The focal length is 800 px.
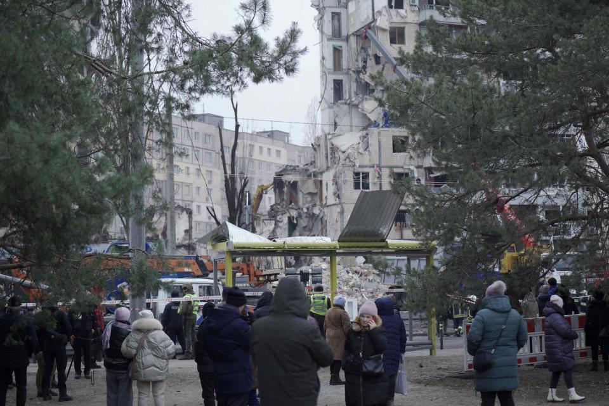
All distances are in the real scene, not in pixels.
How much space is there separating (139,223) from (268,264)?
58.9 metres

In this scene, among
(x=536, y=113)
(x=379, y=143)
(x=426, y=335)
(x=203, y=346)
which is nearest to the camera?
(x=203, y=346)

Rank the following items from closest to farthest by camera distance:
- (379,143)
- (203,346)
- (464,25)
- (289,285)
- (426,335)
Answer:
(289,285), (203,346), (464,25), (426,335), (379,143)

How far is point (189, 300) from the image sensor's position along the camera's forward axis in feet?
70.3

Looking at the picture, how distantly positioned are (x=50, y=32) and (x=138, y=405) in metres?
5.27

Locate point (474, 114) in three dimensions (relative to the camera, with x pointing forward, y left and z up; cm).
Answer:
(1426, -303, 158)

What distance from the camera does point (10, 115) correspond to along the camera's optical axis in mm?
7281

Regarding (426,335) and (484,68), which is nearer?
(484,68)

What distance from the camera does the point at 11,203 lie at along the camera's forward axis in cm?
697

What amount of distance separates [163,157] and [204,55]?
2.56 metres

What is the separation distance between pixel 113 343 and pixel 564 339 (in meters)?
6.86

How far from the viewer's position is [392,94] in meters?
15.8

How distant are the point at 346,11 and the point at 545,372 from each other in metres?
63.6

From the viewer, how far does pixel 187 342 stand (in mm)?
22391

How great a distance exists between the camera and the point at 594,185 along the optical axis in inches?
565

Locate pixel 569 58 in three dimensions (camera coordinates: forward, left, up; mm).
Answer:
(12688, -4198, 2287)

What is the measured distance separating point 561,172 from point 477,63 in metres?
3.66

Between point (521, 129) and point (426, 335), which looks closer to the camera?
point (521, 129)

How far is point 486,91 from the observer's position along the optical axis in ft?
48.6

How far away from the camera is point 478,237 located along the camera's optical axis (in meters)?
15.1

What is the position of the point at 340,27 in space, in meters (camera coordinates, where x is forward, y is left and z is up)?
(76.69, -3.43, 16.80)

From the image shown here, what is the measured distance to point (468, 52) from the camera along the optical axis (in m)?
16.2

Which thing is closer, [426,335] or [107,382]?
[107,382]
